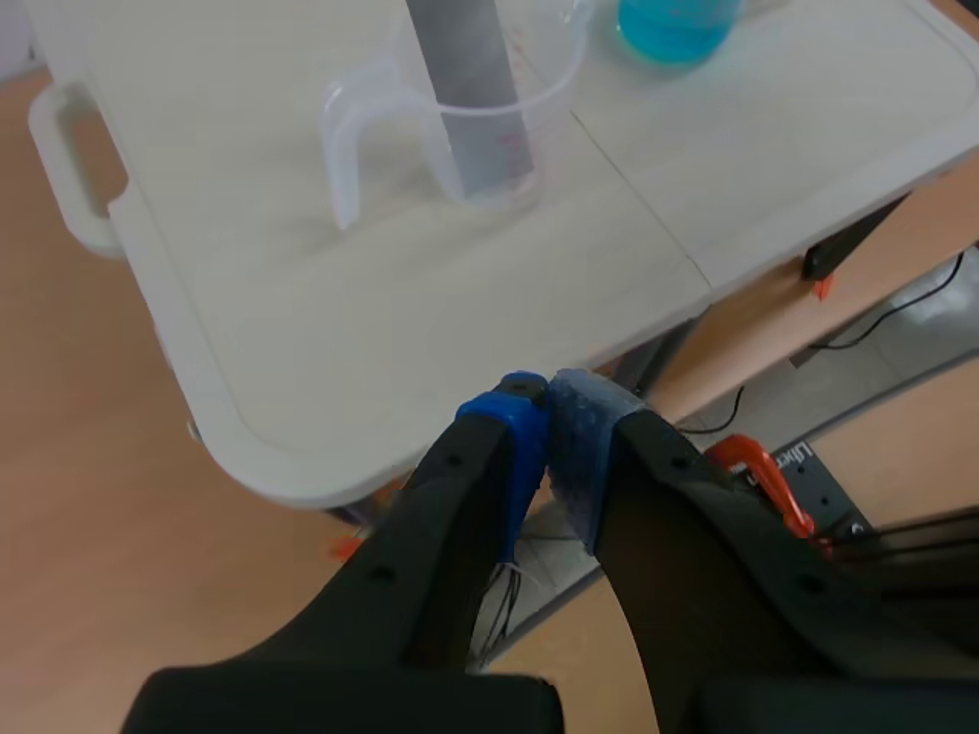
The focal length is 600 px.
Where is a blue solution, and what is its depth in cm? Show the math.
Location: (678, 31)
Edges: (621, 32), (728, 32)
Size in pixels = 728 - 621 = 107 px
Real size ≈ 6.7 cm
Distance from the camera = focal length * real size / size in pixels = 600 * 6.7 / 107 = 37.6 cm
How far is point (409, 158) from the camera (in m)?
0.360
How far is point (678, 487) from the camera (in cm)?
8.4
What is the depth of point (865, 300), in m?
0.597
